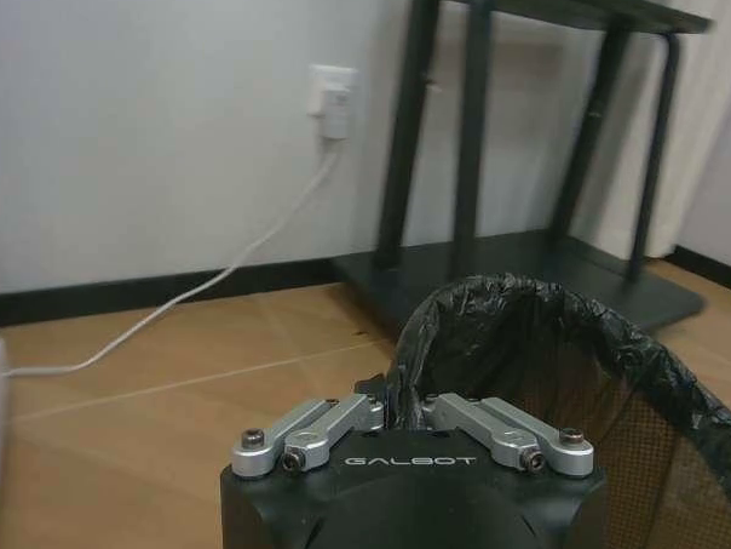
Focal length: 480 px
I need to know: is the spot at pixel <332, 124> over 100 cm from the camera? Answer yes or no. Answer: No
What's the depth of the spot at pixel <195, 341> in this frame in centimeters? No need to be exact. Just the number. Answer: 81
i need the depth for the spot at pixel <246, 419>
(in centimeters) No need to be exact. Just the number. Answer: 66
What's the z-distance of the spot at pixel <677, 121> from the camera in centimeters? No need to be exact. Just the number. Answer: 117
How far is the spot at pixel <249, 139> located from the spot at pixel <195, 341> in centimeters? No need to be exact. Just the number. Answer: 36
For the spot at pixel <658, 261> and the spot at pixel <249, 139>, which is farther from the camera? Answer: spot at pixel <658, 261>
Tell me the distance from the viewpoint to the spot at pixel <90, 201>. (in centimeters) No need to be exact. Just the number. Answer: 76
